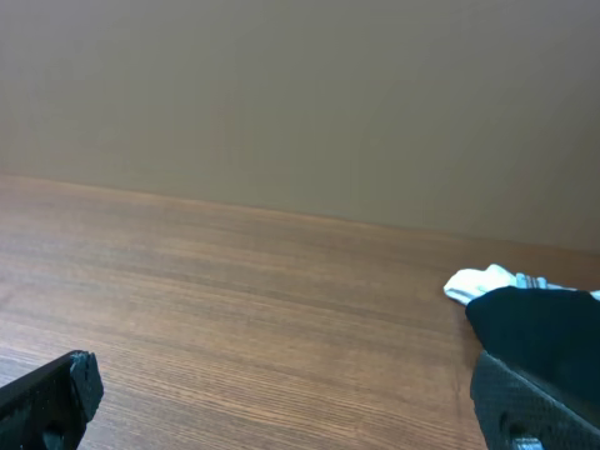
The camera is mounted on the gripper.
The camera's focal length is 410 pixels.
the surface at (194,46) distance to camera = 56.0 cm
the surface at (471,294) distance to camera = 44.5 cm
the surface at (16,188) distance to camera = 67.1 cm
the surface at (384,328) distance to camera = 40.8 cm
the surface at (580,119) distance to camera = 51.1 cm
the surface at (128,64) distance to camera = 58.9 cm
